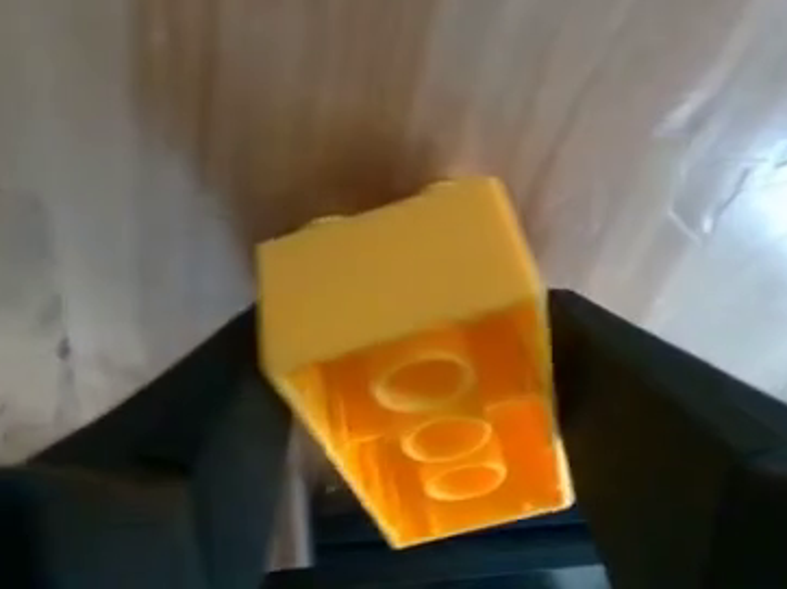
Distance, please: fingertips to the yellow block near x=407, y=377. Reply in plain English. The gap from the gripper tips to the yellow block near x=407, y=377 is around 0.028 m.
